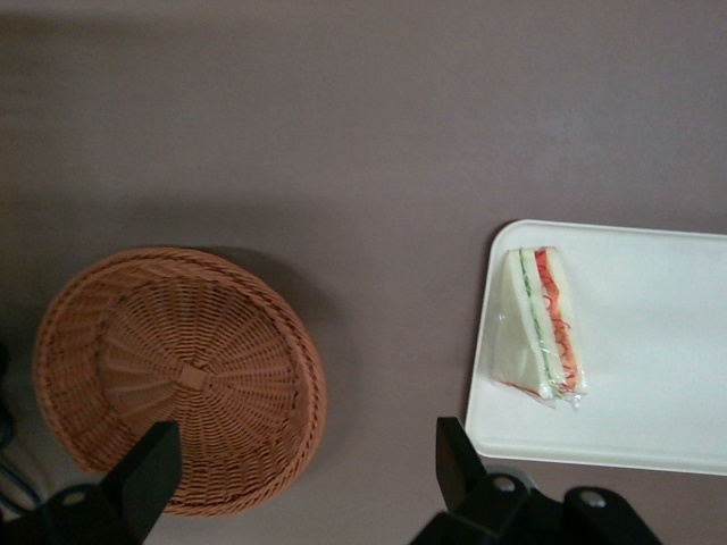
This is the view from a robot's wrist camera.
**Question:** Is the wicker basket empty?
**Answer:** Yes, the wicker basket is empty.

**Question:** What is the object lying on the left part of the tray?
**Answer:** It is a wedge-shaped sandwich in clear wrapping.

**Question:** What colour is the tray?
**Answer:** The tray is white.

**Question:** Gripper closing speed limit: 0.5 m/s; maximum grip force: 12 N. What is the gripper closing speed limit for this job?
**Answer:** The gripper closing speed limit is 0.5 m/s.

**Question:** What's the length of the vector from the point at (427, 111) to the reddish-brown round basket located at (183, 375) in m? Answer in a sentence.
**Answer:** distance from the point at (427, 111) to the reddish-brown round basket located at (183, 375) is roughly 0.368 m

